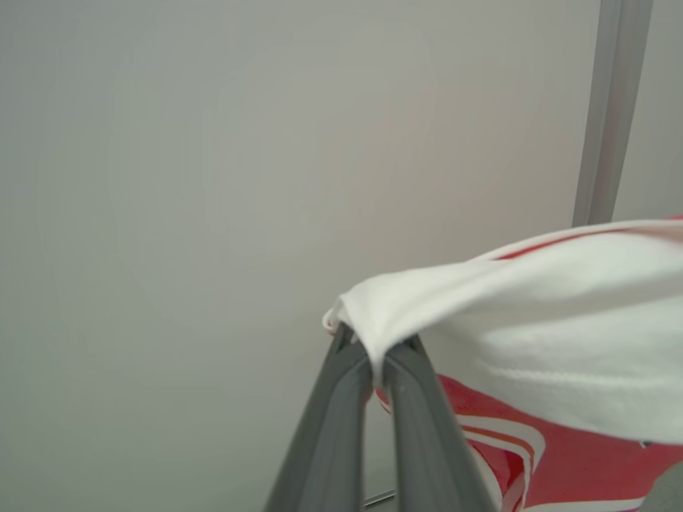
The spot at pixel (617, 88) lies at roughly 0.332 m from the camera.
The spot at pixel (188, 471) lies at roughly 0.472 m from the camera.
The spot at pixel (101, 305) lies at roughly 0.347 m from the camera.
